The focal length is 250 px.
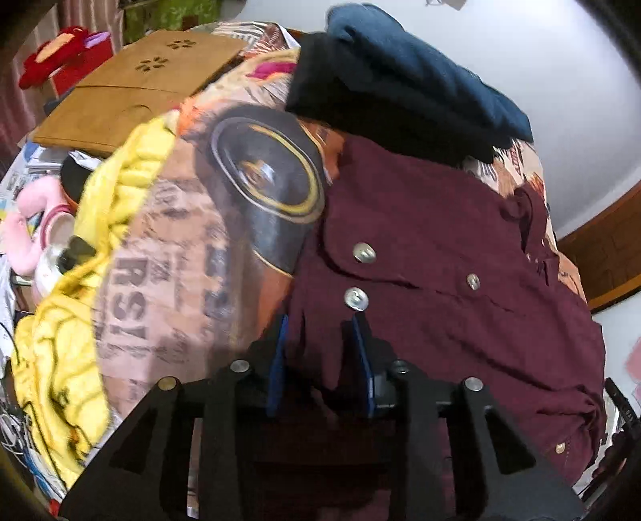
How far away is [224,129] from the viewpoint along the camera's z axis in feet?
0.525

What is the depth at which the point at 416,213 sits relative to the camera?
0.178 meters

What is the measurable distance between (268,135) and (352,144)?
73 mm

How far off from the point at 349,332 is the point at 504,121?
0.244 m

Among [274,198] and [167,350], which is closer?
[167,350]

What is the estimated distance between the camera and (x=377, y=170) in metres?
0.186

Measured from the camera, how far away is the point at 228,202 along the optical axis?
150mm

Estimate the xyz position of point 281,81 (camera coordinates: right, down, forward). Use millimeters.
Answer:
(-54, -247, 275)

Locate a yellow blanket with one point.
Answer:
[108, 224]

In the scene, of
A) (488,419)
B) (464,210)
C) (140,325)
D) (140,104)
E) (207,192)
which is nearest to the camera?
(488,419)

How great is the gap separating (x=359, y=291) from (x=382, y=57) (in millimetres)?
176

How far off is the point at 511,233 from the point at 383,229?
0.178 m

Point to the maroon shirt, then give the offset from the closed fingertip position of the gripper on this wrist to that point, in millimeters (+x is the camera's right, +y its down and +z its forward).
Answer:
[440,248], offset (90, -42, 36)

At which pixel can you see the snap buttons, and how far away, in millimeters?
(364,252), 145 millimeters

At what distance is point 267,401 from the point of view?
0.065 m

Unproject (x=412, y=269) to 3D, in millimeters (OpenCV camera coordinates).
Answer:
(59, 7, 149)

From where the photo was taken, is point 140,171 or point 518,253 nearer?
point 140,171

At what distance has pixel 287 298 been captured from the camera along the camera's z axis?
153 millimetres

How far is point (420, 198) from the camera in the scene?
18.6 centimetres

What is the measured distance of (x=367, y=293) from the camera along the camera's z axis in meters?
0.138
